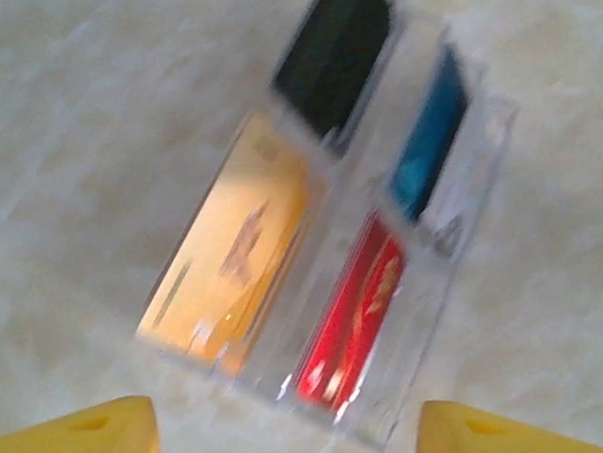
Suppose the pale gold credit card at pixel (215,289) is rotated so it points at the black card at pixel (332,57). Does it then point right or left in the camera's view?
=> right
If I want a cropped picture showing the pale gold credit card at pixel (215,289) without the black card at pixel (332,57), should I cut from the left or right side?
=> right
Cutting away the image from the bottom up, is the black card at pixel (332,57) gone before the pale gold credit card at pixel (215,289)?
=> no
